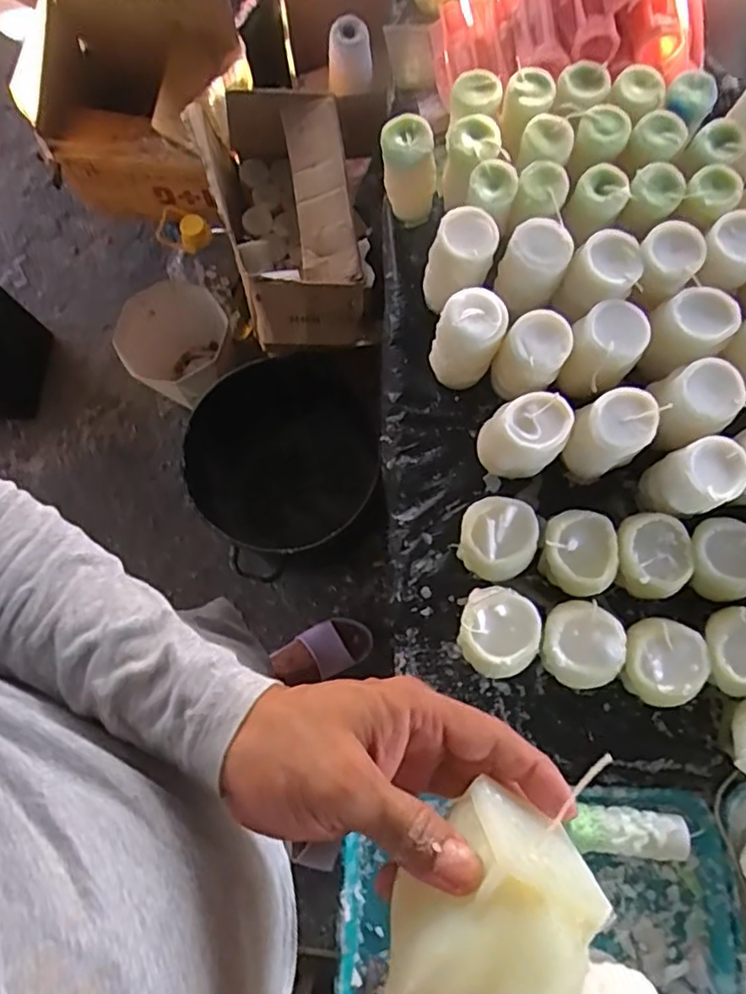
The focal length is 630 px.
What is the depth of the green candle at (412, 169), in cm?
67.9
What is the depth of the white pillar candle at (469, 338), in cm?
62.2
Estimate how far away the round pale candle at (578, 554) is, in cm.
60.9
